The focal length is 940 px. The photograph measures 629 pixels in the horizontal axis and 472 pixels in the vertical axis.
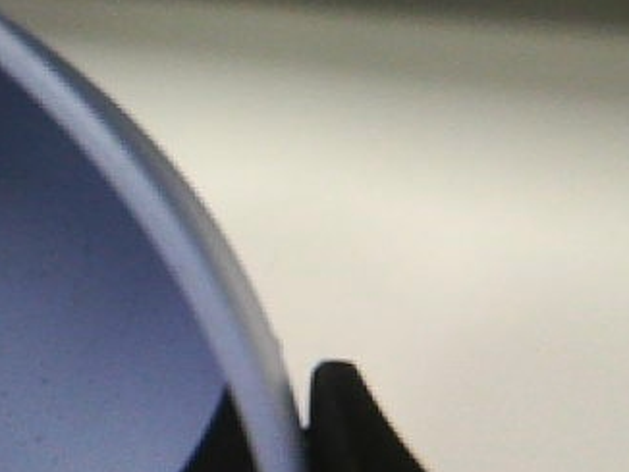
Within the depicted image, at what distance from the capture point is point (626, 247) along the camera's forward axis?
28.8 cm

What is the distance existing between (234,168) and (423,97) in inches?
3.03

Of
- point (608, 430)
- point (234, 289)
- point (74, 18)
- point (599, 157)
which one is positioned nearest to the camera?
point (234, 289)

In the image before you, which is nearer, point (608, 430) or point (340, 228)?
point (608, 430)

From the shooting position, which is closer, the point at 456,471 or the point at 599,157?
the point at 599,157

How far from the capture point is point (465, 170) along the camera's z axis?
30.3 centimetres

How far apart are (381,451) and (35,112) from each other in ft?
0.229

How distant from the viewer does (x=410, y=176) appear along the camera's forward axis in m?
0.312

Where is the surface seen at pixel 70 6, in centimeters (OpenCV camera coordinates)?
(-9.3, -8.7, 35.3)

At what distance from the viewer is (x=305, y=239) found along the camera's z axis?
1.098 feet

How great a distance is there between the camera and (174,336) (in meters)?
0.139

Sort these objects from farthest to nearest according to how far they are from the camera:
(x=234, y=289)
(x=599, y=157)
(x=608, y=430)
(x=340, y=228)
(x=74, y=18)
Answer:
(x=74, y=18) → (x=340, y=228) → (x=608, y=430) → (x=599, y=157) → (x=234, y=289)

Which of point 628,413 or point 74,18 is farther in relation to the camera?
point 74,18

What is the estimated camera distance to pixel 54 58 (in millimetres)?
103

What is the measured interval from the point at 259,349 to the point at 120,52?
264mm

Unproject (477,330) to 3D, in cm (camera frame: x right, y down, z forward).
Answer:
(5.4, 3.1, 31.6)

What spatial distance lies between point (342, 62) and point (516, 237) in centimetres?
8.0

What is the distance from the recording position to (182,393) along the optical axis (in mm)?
140

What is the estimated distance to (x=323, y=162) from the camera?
324mm

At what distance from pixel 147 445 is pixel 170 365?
1.3cm

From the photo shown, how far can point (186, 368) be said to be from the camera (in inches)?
5.48

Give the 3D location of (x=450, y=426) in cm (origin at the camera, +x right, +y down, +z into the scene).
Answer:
(4.7, 6.5, 33.0)

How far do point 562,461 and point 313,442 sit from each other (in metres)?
0.237
